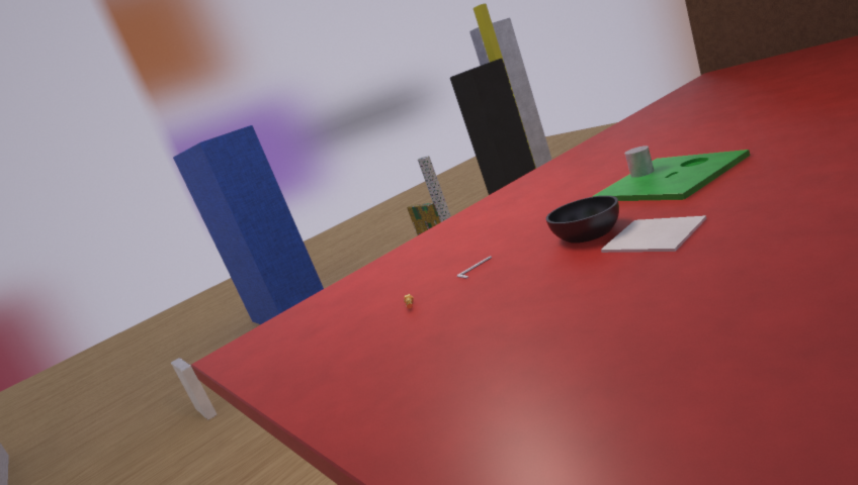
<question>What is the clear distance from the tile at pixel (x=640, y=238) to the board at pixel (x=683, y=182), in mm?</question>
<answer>75</answer>
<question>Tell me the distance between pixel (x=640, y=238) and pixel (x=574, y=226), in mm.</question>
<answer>86</answer>
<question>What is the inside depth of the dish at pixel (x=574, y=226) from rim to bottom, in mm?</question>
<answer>32</answer>
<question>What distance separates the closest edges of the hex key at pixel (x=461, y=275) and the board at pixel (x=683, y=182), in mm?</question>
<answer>217</answer>
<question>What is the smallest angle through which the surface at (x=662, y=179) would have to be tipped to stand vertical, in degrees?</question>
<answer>89</answer>
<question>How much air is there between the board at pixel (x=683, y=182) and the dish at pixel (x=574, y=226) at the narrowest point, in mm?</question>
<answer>72</answer>
